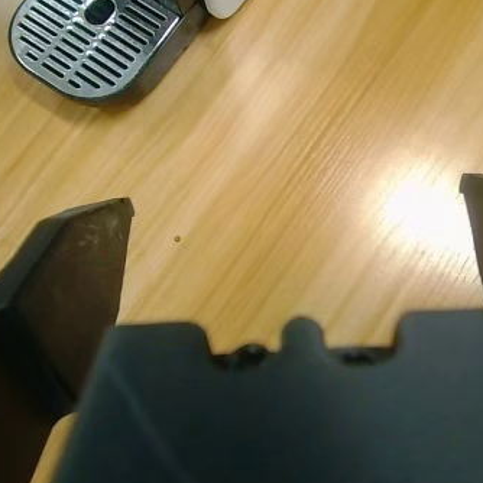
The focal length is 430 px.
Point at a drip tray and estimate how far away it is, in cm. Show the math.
Location: (87, 33)
Edge pixels: (23, 2), (168, 67)
Apparent span = sqrt((168 - 23)**2 + (67 - 2)**2) = 159 px
True span ~ 9.0 cm
Depth = focal length * true span / apparent span = 430 * 9.0 / 159 = 24.3 cm
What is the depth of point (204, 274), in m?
0.25
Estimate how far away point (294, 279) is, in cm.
24.6
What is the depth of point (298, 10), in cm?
27.5
